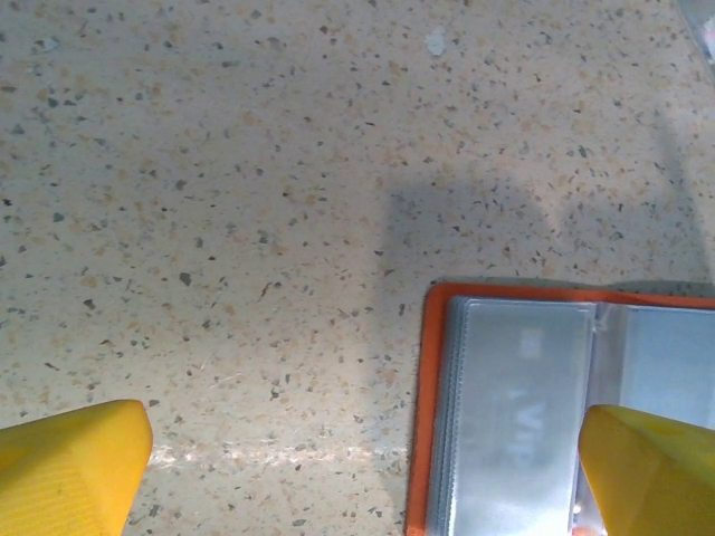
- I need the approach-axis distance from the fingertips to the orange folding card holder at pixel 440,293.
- 7.0 cm ahead.
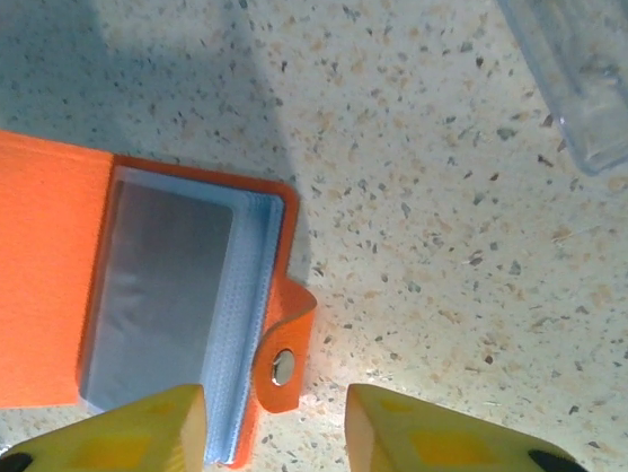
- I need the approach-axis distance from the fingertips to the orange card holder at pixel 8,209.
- 7.0 cm ahead.
